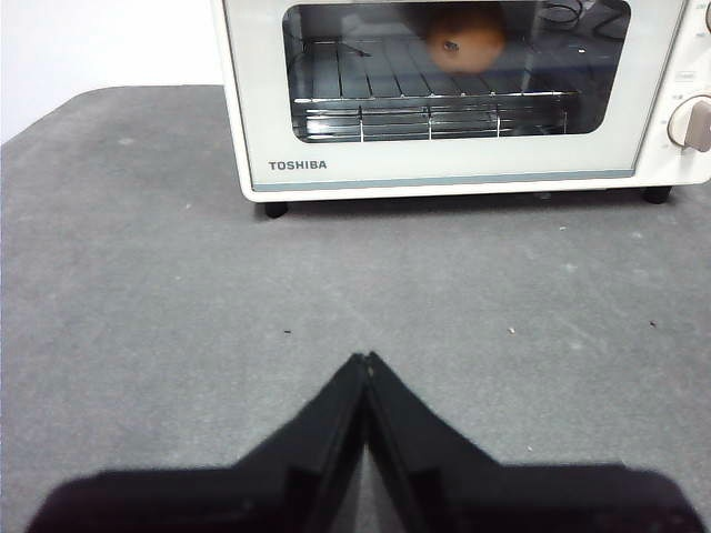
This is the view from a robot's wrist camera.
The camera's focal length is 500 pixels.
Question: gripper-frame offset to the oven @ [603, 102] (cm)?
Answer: 16.6 centimetres to the right, then 5.5 centimetres up, then 26.7 centimetres forward.

